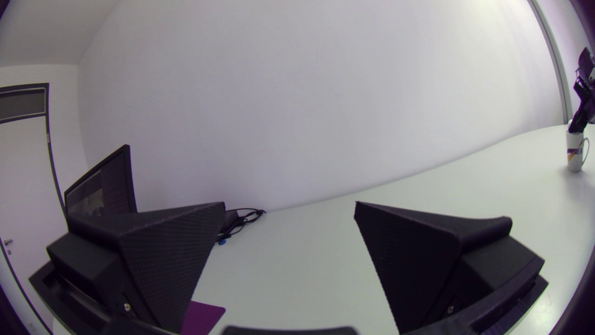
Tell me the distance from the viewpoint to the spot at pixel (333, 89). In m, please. 0.747 m
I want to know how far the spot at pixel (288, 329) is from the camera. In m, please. 0.249 m
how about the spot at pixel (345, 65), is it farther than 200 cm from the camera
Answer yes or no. no
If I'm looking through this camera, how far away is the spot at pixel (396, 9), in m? 0.614 m
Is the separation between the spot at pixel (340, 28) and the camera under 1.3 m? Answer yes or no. yes
